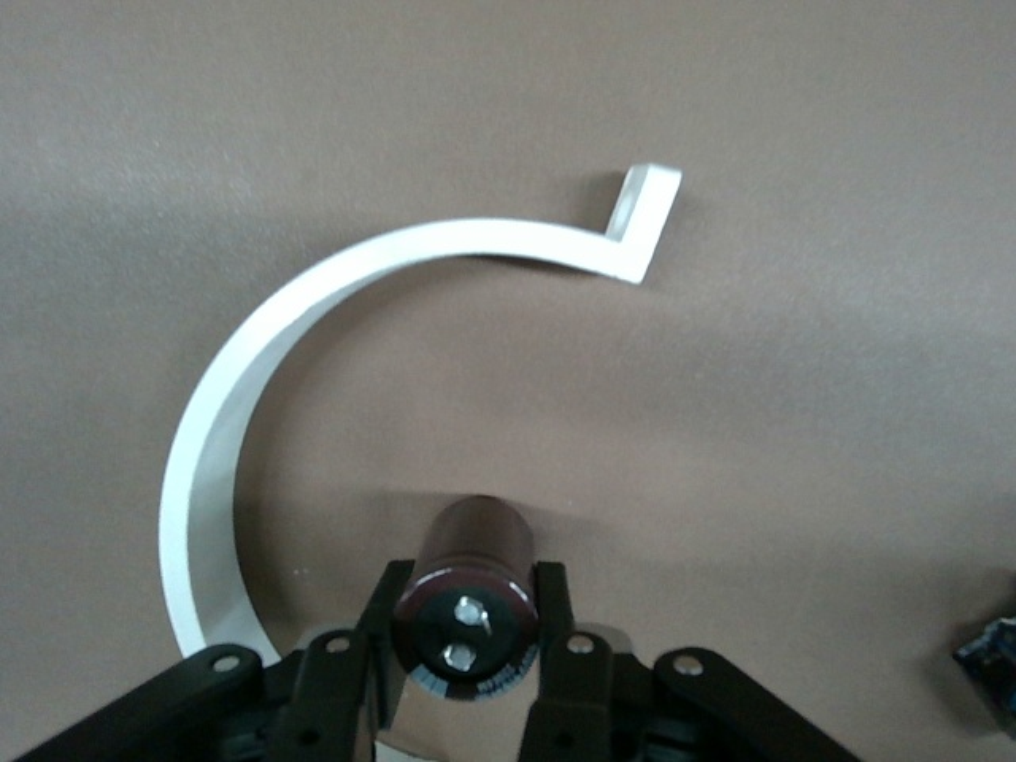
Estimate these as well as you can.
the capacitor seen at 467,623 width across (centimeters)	3
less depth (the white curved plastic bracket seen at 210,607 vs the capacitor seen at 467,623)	capacitor
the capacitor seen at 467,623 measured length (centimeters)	5
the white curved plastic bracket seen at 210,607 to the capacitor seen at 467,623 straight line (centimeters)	7
